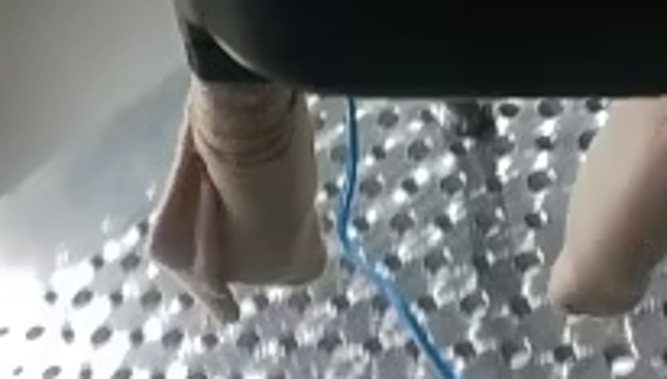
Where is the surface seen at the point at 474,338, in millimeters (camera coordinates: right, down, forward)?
(39, 41, 271)

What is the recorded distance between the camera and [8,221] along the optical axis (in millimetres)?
378

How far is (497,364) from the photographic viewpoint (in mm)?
264

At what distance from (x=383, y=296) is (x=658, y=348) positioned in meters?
0.082

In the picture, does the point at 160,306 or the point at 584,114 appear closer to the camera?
the point at 584,114

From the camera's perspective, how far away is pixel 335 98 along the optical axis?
1.139 ft

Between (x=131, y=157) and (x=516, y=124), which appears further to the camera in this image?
(x=131, y=157)

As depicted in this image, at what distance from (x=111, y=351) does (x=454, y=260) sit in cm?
11.6

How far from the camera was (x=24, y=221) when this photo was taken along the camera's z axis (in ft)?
1.229

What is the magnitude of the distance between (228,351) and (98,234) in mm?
80

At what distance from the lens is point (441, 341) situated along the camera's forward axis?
0.275 meters

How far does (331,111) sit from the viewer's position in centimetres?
34.4

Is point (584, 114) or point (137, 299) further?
point (137, 299)

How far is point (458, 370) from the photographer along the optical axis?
0.268 metres

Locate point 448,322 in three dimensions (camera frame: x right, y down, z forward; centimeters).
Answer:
(3.3, 3.8, 27.7)

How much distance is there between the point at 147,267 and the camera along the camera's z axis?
33.6 centimetres

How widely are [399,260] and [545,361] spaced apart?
5.8 centimetres
